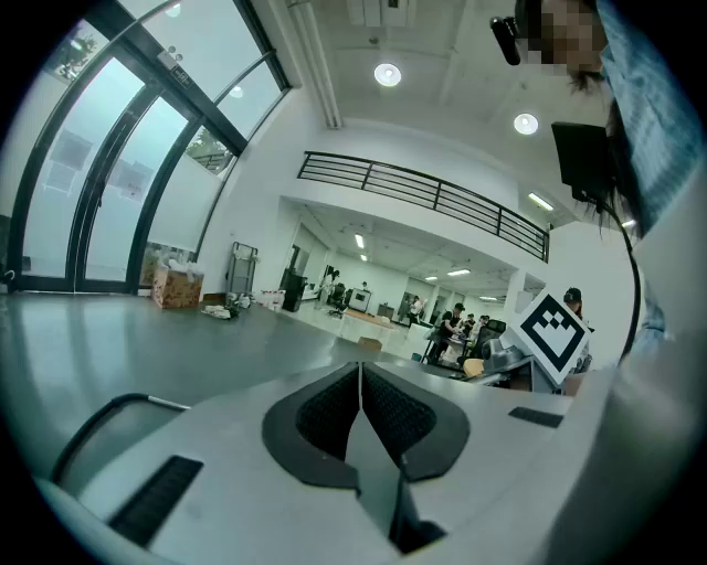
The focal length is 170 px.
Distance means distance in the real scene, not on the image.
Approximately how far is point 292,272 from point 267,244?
1.94 m

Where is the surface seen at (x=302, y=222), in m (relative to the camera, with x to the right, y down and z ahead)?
(-1.684, -1.729, 4.609)

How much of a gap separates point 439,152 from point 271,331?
482.6 centimetres

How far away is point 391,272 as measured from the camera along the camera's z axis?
254.30 inches

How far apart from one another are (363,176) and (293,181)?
149.9 centimetres

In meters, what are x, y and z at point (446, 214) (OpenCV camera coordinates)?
(1.686, -1.292, 2.903)

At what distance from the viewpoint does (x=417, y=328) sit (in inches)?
210.84

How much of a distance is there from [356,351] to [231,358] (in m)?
1.75

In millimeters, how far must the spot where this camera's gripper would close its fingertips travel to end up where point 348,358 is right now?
2293

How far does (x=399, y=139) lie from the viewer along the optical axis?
10.341ft

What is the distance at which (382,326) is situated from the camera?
123.53 inches

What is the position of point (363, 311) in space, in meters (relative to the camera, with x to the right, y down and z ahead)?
(0.094, 0.659, 3.543)

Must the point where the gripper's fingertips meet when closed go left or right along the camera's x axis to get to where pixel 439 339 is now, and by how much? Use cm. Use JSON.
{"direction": "right", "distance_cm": 144.5}

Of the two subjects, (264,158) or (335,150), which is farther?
(335,150)

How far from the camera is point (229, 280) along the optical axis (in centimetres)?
240.8

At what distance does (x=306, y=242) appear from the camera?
216.79 inches

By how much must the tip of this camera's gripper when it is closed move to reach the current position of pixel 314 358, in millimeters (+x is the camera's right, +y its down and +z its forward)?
(-550, 871, 1751)

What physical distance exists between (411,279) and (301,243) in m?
4.35

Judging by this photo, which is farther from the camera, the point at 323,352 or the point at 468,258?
the point at 468,258

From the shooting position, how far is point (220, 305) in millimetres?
2226

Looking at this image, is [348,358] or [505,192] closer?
[348,358]

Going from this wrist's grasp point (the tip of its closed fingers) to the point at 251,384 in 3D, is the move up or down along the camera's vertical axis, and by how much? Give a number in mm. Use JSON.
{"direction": "down", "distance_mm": 747}

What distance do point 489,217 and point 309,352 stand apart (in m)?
4.13

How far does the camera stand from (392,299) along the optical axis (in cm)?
633.9

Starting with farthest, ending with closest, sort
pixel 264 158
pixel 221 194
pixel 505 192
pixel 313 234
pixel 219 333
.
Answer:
1. pixel 313 234
2. pixel 505 192
3. pixel 264 158
4. pixel 221 194
5. pixel 219 333

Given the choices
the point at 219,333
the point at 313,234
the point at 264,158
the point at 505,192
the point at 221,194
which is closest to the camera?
the point at 219,333

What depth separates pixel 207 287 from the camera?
2.09 metres
